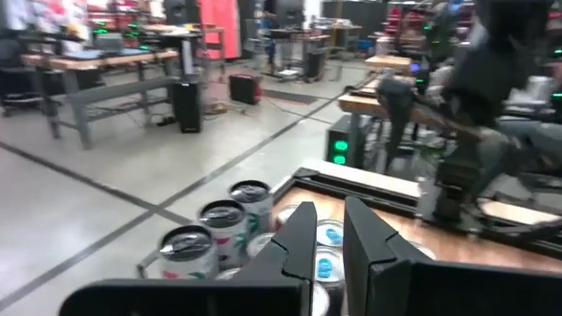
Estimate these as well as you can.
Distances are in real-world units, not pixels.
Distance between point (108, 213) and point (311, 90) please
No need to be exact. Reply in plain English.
Going straight from point (108, 213) to point (311, 90) covers 4.1 metres.
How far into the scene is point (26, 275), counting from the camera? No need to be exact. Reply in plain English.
Point (26, 275) appears at a camera distance of 1.7 metres.
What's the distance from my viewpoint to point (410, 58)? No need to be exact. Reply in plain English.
The camera is separated from point (410, 58) by 2.1 metres.
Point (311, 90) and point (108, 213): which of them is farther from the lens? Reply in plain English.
Between point (108, 213) and point (311, 90), the one that lies farther from the camera is point (311, 90).
